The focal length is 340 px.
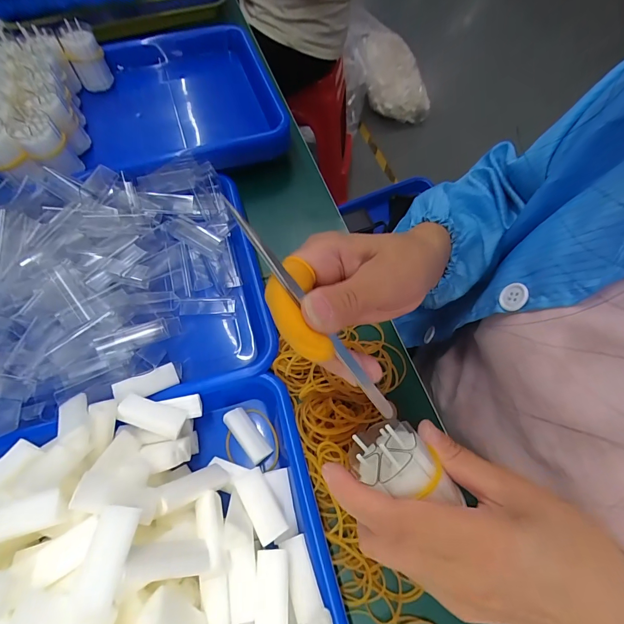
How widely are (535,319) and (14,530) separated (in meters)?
0.32

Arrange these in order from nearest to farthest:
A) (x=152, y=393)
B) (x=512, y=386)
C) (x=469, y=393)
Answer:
1. (x=512, y=386)
2. (x=152, y=393)
3. (x=469, y=393)

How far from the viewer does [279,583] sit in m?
0.21

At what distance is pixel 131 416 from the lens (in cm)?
24.6

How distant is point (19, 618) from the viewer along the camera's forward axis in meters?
0.16

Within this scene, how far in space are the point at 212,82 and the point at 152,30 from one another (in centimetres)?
29.7

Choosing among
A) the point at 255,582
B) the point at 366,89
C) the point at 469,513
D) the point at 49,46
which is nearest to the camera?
the point at 469,513

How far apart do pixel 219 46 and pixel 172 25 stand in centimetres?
24.2

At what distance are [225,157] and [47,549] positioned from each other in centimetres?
36.6

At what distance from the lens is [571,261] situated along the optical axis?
8.26 inches

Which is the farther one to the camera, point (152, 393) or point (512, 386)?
point (152, 393)

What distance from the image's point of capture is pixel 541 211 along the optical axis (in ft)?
0.86

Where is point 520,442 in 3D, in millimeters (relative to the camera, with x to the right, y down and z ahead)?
(149, 93, 246)

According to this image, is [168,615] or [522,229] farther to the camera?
[522,229]

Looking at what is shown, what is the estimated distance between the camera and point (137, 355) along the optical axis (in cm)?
30.8

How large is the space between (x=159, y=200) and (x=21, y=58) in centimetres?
25.1

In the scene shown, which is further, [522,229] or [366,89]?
[366,89]

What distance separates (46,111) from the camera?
0.35 metres

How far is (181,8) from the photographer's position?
2.068 feet

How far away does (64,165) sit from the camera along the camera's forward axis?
0.37 m

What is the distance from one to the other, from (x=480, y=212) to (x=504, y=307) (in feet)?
0.30

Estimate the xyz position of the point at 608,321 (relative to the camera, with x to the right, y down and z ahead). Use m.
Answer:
(0.164, 0.005, 0.191)

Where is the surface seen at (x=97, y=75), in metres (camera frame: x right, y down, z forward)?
(-0.291, -0.321, 0.467)
